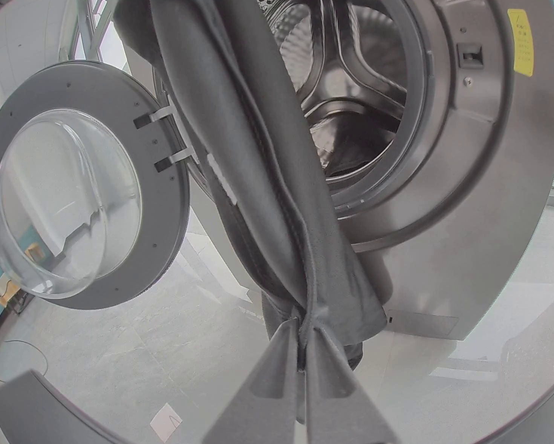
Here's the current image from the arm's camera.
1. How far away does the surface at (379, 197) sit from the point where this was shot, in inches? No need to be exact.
8 inches or so.
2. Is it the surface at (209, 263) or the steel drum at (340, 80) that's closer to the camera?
Should be the steel drum at (340, 80).
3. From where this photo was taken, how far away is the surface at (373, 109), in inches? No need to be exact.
I'd estimate 14 inches.
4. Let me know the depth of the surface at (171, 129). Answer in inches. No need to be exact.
Estimated at 11 inches.
